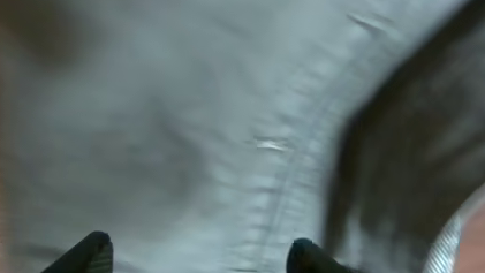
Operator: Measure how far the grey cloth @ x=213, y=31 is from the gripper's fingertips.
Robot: 113 mm
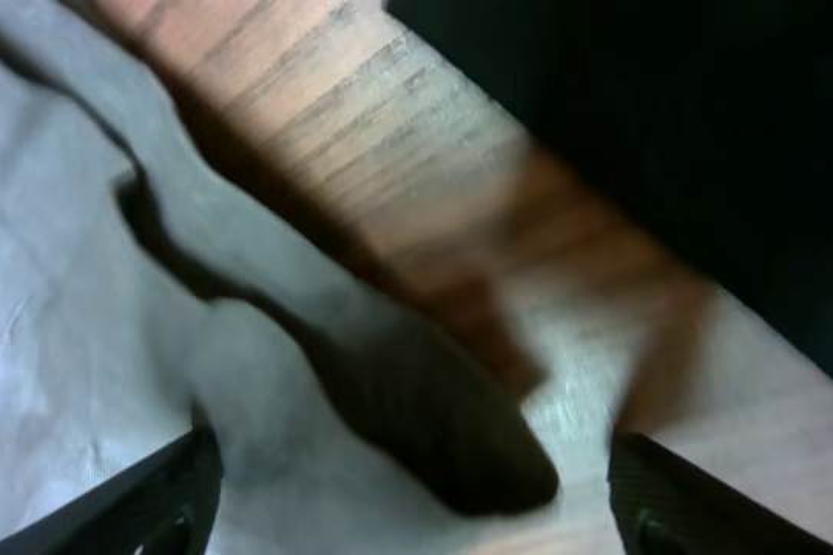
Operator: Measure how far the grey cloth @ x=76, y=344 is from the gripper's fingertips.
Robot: 83 mm
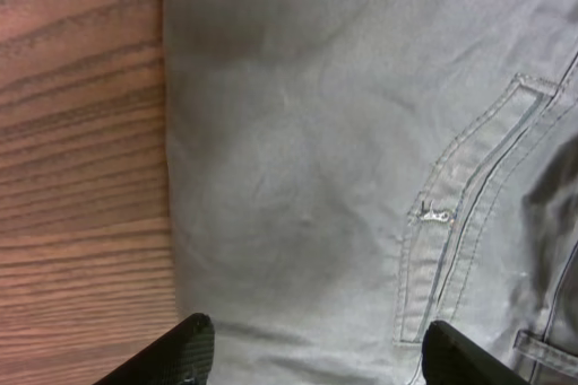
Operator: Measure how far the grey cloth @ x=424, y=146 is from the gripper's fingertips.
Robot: 114 mm
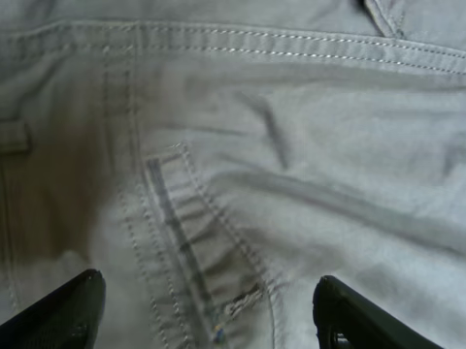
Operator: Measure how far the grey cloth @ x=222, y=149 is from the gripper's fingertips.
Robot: 67 mm
